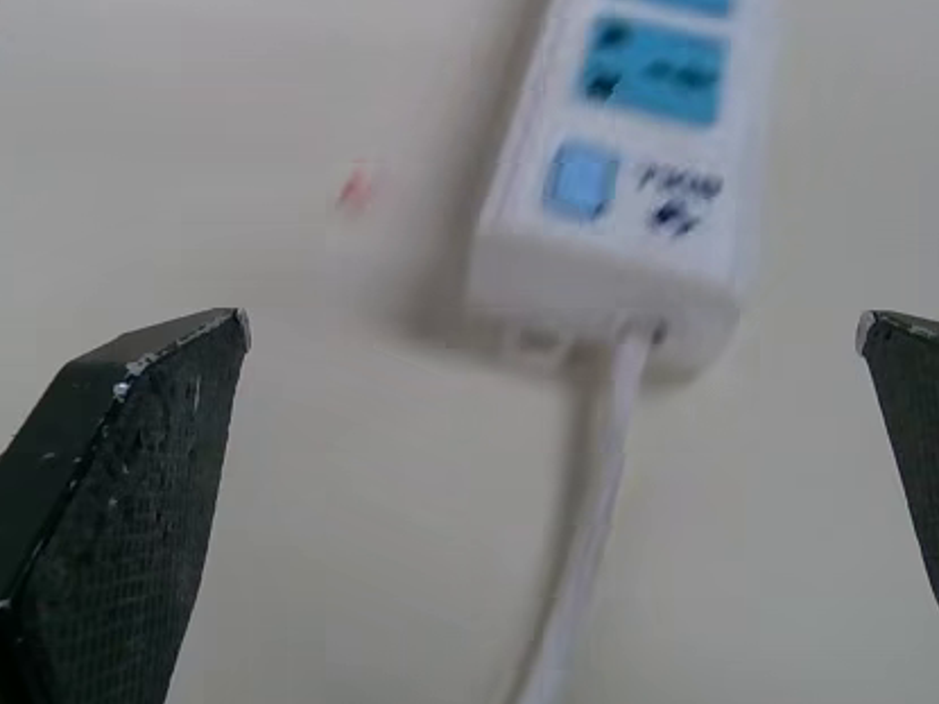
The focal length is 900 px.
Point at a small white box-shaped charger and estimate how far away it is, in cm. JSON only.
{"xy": [618, 213], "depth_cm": 17.5}
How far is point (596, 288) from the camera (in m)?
0.174
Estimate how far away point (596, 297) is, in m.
0.175
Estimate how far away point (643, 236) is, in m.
0.172
